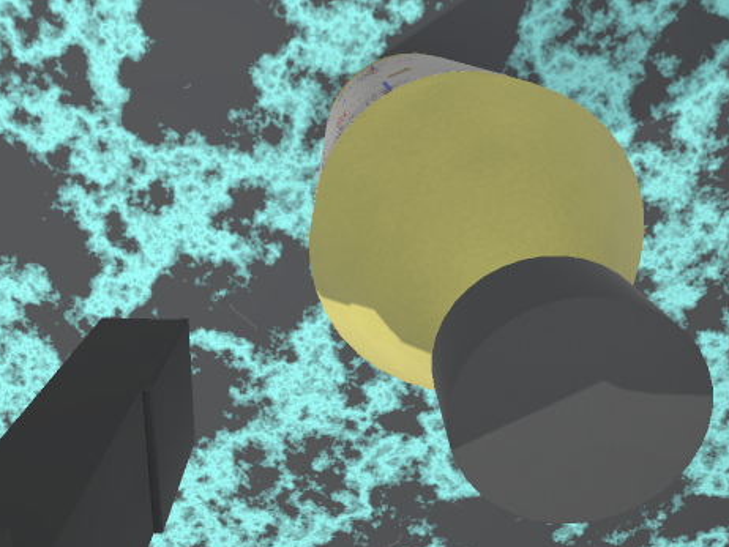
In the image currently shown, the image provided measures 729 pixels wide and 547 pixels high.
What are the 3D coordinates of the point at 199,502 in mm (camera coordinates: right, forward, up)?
(-83, 319, -114)

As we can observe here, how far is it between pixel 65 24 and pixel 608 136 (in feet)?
0.693

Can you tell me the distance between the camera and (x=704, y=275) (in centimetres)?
28.3

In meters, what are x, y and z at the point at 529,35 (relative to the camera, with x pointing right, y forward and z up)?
(0.063, 0.243, 0.092)

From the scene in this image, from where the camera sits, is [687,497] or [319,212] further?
[687,497]

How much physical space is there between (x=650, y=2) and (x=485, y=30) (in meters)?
0.063

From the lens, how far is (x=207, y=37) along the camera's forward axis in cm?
23.8

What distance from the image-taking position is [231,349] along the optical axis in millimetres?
288

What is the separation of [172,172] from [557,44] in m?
0.162

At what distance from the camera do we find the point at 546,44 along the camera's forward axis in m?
0.245

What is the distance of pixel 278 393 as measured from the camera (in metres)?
0.298

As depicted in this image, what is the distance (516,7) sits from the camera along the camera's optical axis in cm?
23.9

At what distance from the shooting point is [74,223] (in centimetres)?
26.4

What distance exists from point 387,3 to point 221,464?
22.5 centimetres

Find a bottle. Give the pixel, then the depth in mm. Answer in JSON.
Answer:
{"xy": [530, 336], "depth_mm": 71}

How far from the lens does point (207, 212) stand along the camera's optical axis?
26.4 centimetres
